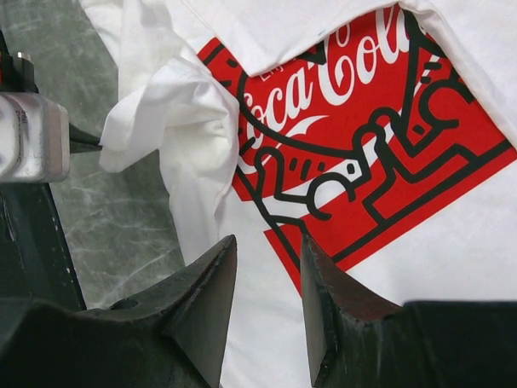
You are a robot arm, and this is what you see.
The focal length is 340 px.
Query: The white cloth located at (475, 249), left or right of the fingertips, and how much in inches?
Result: 6.1 to the right
Query: what's the forward distance to the white cloth located at (475, 249) from the fingertips along the gripper's axis
In inches, please. Leave out the unit.
Result: 2.2
